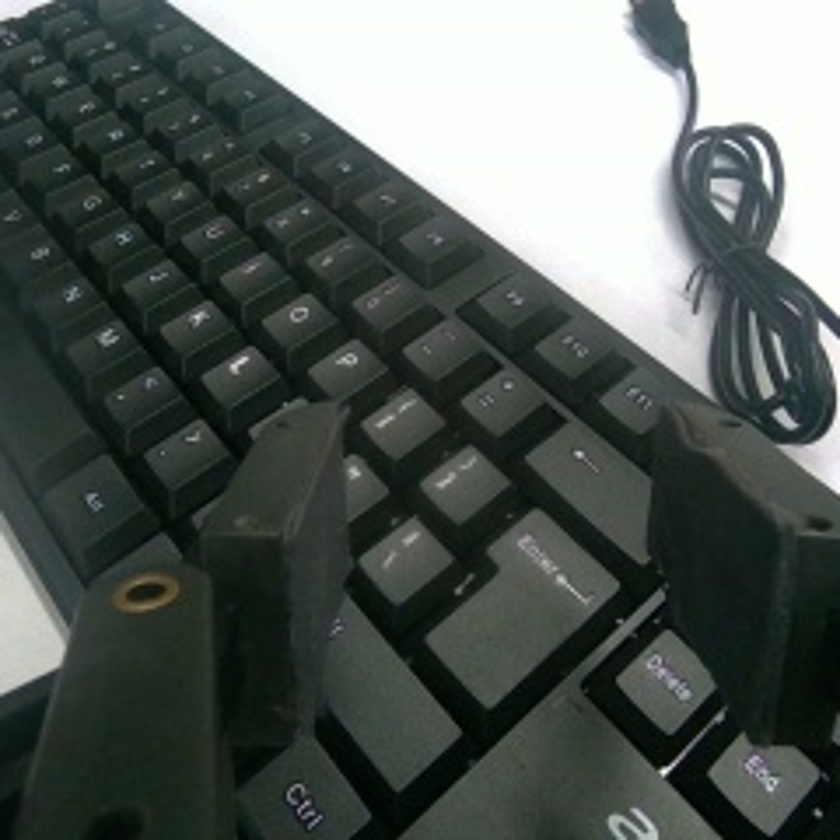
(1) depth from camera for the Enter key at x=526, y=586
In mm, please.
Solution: Around 137 mm
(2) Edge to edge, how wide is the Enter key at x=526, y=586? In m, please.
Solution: Around 0.016 m
